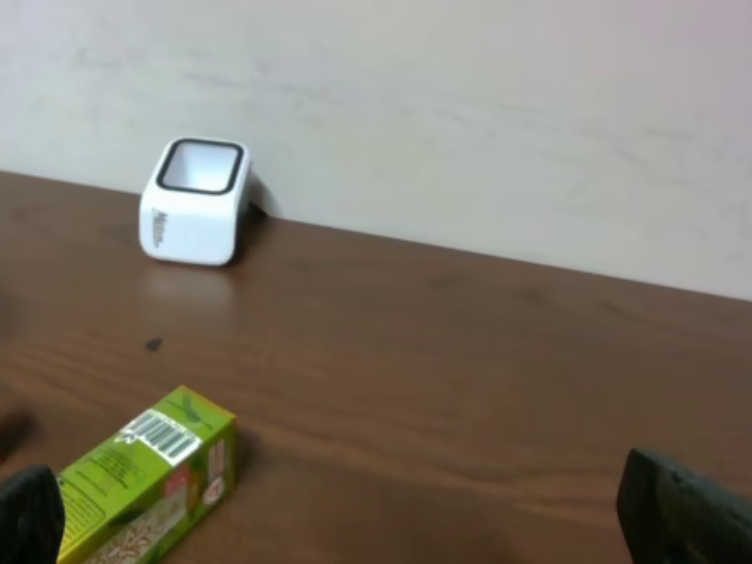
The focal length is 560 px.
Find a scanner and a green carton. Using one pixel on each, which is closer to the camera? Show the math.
Scanner: pixel (195, 201), depth ~ 47.6 cm
Green carton: pixel (137, 494), depth ~ 21.7 cm
Compare the depths: 21.7 < 47.6
Answer: green carton
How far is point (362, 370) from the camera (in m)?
0.395
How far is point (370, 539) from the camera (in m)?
0.277
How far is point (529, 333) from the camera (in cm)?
45.9
